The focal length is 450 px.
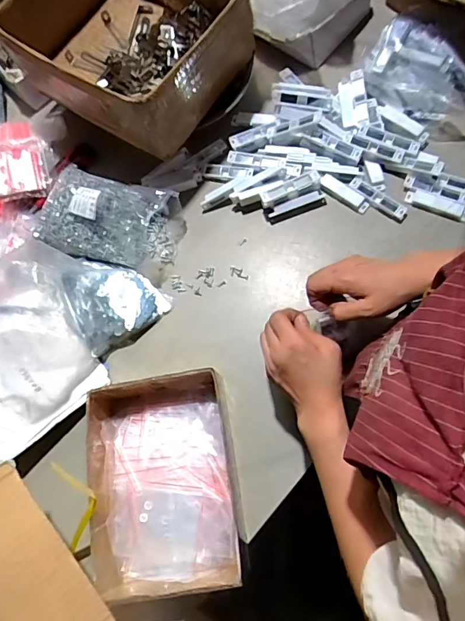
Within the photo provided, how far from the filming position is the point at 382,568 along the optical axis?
36.0 centimetres

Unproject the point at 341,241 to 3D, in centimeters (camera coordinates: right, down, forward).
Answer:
(16.8, -10.7, 68.6)

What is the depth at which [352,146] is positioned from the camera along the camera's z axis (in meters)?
0.684

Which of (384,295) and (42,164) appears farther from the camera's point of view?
(42,164)

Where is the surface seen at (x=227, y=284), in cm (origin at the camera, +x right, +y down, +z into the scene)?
(-0.7, -4.0, 67.9)

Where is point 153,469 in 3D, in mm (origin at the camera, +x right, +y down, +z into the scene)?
(-103, 209, 589)

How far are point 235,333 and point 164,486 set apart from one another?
231 mm

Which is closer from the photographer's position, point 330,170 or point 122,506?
point 122,506

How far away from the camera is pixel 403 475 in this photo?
0.301 meters

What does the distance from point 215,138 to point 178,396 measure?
42.3 centimetres

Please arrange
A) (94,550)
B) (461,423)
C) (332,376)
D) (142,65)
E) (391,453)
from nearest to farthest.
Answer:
(461,423), (391,453), (332,376), (94,550), (142,65)

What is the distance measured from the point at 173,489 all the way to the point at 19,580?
0.190 m

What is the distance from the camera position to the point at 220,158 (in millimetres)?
741

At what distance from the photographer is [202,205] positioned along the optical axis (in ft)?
2.355

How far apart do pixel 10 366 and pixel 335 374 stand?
0.464 meters

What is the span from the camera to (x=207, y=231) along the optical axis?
716 mm

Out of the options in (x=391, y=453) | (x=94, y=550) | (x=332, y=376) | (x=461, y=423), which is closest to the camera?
(x=461, y=423)

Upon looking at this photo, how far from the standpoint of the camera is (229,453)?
21.78 inches

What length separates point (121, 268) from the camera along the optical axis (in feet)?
2.233

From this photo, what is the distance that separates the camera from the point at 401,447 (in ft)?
1.036

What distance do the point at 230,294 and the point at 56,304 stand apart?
0.255 m

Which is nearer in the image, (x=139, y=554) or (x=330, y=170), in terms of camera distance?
(x=139, y=554)

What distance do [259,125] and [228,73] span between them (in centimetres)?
9.1
